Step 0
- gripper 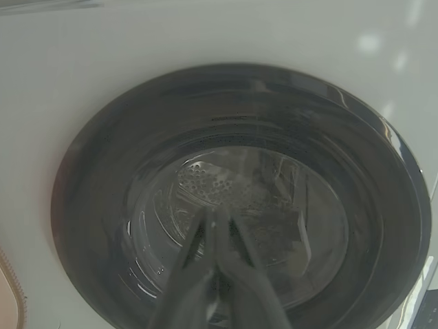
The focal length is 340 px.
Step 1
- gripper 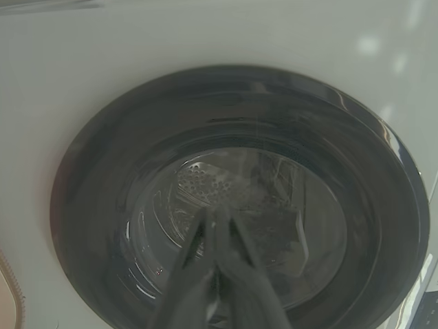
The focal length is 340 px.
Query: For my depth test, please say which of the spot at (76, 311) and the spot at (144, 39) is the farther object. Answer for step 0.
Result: the spot at (76, 311)
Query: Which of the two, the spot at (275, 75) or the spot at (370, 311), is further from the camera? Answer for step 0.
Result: the spot at (370, 311)
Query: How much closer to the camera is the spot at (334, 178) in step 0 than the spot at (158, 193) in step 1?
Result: 7.0 cm
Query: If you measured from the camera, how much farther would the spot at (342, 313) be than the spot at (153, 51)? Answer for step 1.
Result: 9.4 cm
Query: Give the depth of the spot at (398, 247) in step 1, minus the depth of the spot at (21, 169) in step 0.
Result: -7.1 cm
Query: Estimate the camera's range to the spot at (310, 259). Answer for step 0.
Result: 49.5 cm
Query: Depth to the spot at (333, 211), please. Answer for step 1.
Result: 43.9 cm
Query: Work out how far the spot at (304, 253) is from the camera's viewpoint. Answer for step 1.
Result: 49.6 cm
